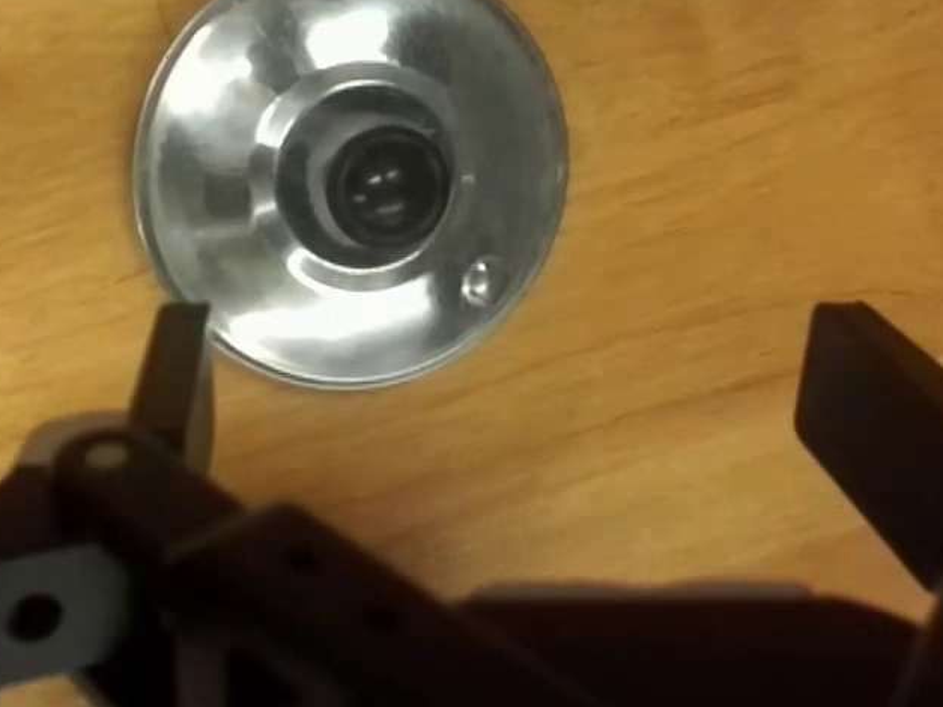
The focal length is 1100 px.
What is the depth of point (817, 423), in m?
0.158
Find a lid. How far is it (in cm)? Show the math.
Pixel: (218, 194)
Edges: (201, 13), (504, 316)
Span in pixels = √((504 − 201)² + (316 − 13)²) = 429 px
Actual span ≈ 9.7 cm
Depth = focal length × actual span / span in pixels = 1100 × 9.7 / 429 = 24.9 cm
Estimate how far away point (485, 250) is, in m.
0.250
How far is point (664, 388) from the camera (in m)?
0.271
